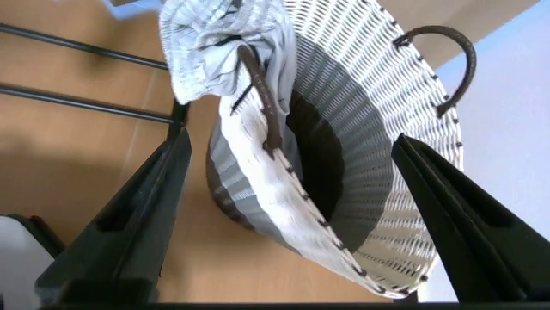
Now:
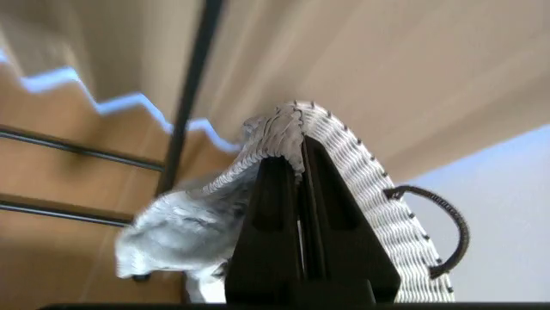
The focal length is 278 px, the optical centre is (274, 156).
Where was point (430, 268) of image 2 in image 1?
[437, 108]
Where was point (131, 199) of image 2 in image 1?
[154, 98]
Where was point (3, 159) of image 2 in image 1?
[36, 60]
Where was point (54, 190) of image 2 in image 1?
[84, 88]
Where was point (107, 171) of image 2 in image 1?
[130, 72]
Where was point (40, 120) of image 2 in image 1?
[63, 25]
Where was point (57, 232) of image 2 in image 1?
[92, 124]
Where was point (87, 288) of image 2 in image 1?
[124, 170]
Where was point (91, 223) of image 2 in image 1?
[121, 117]
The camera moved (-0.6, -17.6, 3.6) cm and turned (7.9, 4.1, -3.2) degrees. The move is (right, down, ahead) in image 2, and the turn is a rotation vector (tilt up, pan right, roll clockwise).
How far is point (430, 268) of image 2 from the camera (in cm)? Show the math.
Same point in image 1: (437, 108)
Lens distortion: small
Corrected for the turn = (437, 108) rotated by (-7.9, -4.1, 3.2) degrees = (411, 156)
Shift in y = 156 - 268 = -112 px
Pixels from centre = 156 - 156 = 0 px
Depth = (focal length × move down - pixels from centre × move ahead) / shift = (278 × (-17.6) - 0 × 3.6) / (-112) = (-4892.8 - 0) / (-112) = -4892.8 / (-112) = 43.7 cm
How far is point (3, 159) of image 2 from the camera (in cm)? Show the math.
Same point in image 1: (36, 60)
Lens distortion: too large to triangulate
Depth ≈ 58.3 cm
